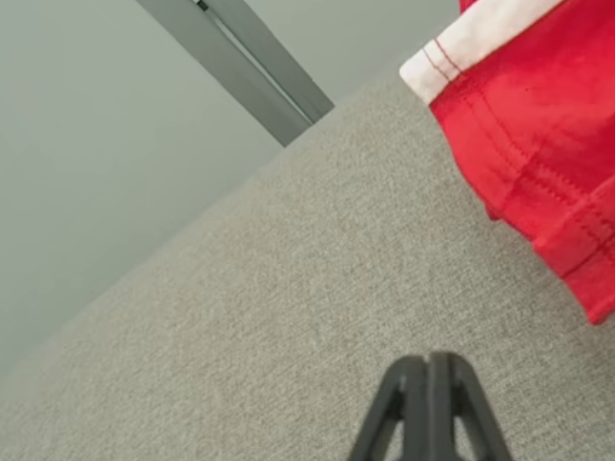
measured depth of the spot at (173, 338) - 13.6 in
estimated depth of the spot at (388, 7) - 27.5 in
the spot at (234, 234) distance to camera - 14.9 in
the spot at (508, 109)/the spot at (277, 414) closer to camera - the spot at (508, 109)
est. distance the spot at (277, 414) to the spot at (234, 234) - 5.7 in
